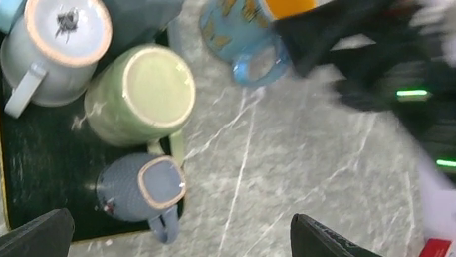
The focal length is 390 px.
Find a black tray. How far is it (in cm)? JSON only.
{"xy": [53, 158], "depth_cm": 38.1}
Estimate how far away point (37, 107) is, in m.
0.376
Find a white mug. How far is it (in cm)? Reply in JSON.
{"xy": [53, 47], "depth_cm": 29.5}
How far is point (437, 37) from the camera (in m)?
0.279
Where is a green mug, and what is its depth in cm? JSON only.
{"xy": [139, 101], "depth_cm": 33.4}
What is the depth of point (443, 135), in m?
0.265
